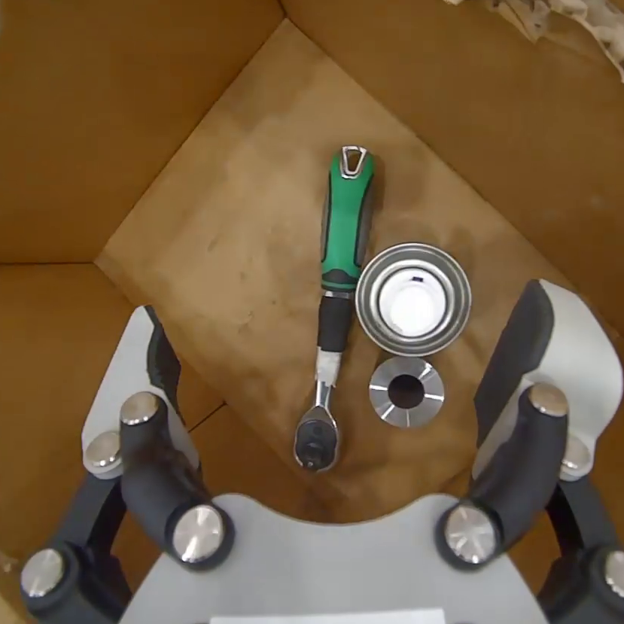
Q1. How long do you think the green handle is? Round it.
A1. ~3 inches

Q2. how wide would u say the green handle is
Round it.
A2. ~1 inch

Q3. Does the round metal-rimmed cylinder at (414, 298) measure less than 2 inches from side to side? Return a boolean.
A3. False

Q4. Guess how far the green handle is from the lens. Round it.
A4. ~9 inches

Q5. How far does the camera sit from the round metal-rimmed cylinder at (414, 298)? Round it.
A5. ~8 inches

